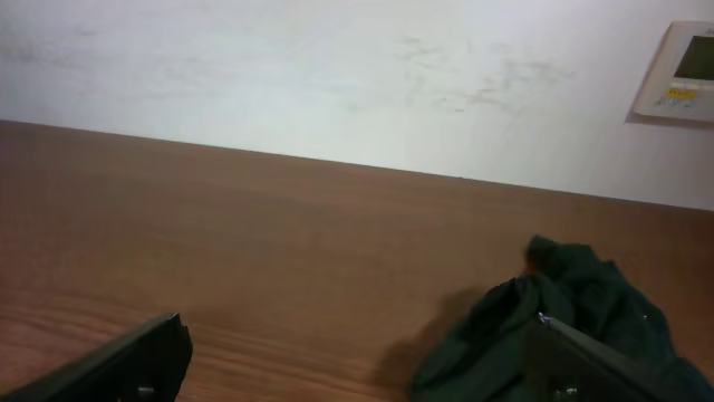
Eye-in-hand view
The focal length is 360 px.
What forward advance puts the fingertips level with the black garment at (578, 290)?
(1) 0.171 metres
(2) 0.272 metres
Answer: (1)
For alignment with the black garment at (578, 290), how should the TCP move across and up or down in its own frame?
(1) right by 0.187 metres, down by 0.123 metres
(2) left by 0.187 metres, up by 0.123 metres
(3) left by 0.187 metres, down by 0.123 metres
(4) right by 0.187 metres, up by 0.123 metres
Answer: (1)
